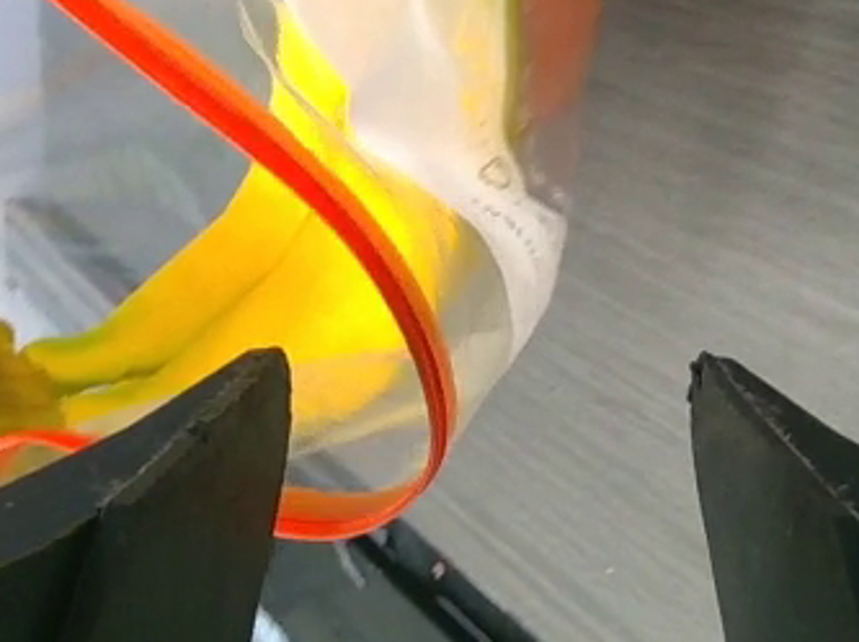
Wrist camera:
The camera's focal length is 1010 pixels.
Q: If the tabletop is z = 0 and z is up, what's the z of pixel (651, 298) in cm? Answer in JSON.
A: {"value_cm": 0.0}
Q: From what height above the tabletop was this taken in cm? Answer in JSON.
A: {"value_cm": 26.5}
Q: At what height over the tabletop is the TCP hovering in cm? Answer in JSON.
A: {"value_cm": 17.0}
